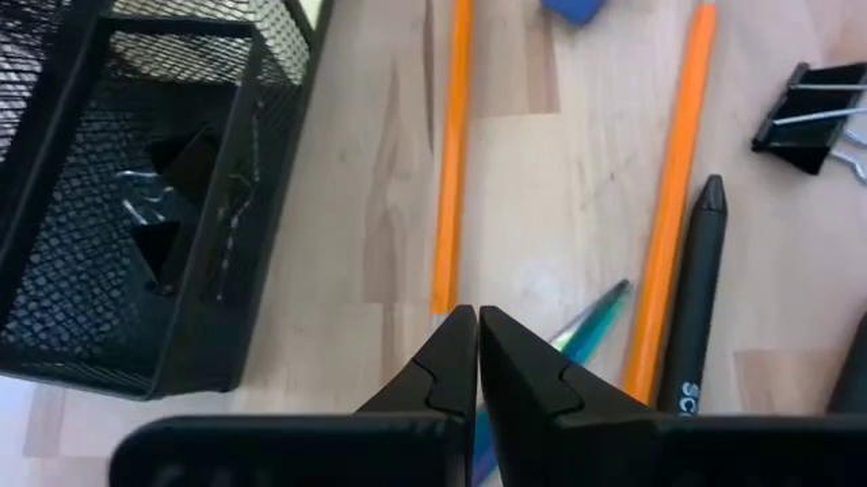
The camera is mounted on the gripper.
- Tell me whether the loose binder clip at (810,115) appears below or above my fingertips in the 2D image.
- The loose binder clip at (810,115) appears above the fingertips in the 2D image.
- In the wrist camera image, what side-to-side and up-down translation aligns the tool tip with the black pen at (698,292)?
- 0.065 m to the right and 0.000 m up, then it's aligned.
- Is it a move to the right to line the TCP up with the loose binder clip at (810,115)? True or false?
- true
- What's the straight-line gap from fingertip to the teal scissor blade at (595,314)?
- 0.045 m.
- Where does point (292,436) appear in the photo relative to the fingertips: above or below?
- In the photo, point (292,436) is below the fingertips.
